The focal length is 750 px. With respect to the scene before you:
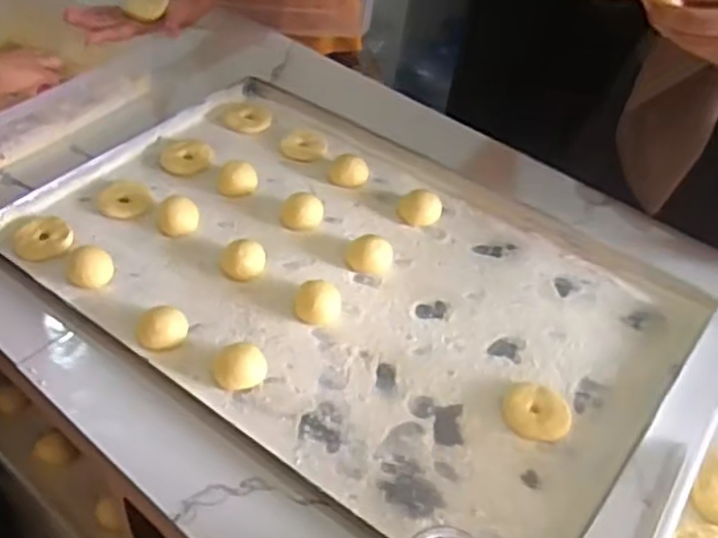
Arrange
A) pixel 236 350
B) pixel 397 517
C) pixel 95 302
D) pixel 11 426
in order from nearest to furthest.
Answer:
pixel 397 517 → pixel 236 350 → pixel 95 302 → pixel 11 426

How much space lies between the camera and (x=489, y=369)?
0.659 meters

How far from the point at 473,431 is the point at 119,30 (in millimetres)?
568

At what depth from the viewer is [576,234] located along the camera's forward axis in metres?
0.800

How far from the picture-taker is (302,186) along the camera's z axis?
0.822 m

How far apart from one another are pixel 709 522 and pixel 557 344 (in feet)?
0.632

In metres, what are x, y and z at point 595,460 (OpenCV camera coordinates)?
(0.187, 0.153, 0.598)

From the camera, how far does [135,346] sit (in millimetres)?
636

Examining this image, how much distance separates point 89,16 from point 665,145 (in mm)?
618

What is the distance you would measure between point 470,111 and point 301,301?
1042mm

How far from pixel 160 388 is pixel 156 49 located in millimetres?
537

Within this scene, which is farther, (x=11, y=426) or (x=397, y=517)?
(x=11, y=426)

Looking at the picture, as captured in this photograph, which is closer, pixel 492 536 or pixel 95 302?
pixel 492 536

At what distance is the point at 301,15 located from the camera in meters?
1.094

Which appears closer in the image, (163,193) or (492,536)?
(492,536)

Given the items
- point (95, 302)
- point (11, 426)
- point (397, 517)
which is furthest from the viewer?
point (11, 426)

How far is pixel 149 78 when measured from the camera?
0.935 meters

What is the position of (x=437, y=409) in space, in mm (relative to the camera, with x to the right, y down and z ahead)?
(65, 118, 627)

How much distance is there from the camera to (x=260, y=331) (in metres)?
0.668

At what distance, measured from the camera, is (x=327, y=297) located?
2.274ft

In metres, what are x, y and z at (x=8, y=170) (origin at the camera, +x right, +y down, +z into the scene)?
(-0.376, -0.105, 0.789)

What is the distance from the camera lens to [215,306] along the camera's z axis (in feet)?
2.254

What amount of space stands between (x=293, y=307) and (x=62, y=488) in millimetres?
308
